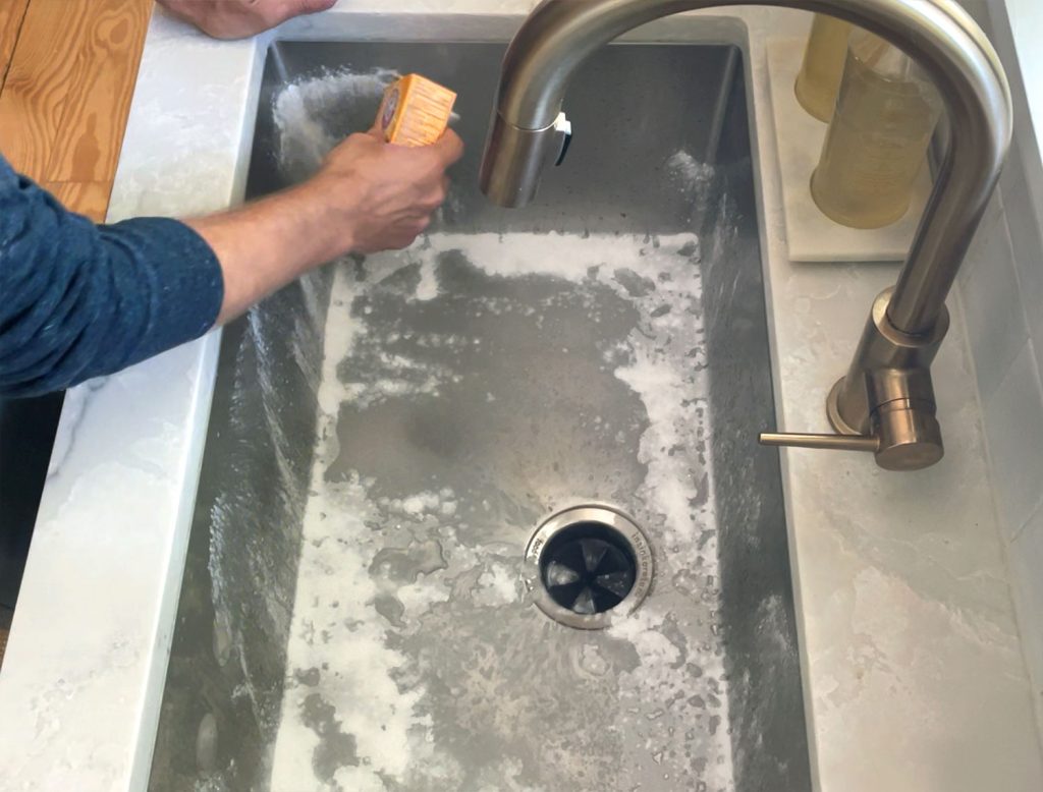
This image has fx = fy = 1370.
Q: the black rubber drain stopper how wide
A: 0.081m.
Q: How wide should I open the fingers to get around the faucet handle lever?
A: 0.008m.
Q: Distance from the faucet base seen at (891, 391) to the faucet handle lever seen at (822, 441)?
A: 0.055m.
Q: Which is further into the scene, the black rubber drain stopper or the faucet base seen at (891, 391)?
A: The black rubber drain stopper.
